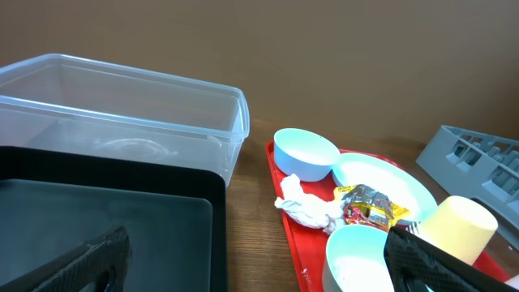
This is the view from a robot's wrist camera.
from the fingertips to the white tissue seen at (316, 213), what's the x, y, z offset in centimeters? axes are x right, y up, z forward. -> 7.2, -5.0, 23.4
